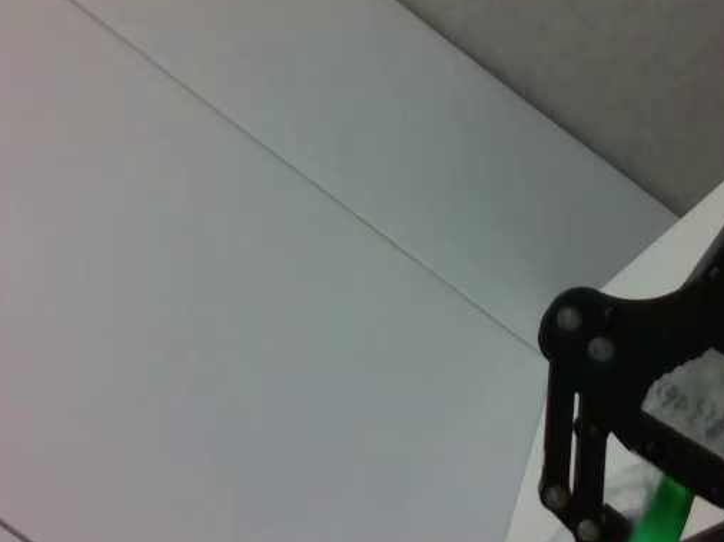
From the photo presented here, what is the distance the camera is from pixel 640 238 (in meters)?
0.87

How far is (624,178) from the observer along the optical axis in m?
0.92

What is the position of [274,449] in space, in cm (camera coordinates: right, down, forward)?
(-5.3, 10.8, 52.1)

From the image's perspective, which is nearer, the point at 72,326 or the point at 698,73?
the point at 72,326

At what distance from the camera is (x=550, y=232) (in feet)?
2.62

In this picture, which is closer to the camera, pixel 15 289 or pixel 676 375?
pixel 676 375

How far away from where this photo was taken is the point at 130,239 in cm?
55.8

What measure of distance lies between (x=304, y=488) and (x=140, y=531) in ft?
0.34

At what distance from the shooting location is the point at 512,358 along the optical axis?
2.241 ft

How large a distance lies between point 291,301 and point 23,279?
17.4 cm

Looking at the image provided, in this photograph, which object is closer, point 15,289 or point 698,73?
point 15,289

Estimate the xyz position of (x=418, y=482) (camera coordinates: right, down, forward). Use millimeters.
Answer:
(36, 137, 562)

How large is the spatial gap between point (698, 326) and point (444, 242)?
0.57m

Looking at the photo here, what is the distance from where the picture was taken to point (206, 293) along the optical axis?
0.56 metres

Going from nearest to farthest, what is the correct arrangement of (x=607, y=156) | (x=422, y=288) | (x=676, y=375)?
(x=676, y=375) → (x=422, y=288) → (x=607, y=156)

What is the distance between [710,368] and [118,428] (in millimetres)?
390

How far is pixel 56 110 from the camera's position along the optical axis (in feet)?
1.94

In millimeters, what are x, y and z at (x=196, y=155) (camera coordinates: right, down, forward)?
(-119, -84, 630)

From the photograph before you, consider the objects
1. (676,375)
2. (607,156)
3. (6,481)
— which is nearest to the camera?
(676,375)

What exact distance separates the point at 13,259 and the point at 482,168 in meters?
0.44

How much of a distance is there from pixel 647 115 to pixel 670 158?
53 millimetres

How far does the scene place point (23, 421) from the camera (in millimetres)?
455

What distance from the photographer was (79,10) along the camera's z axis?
66.1cm
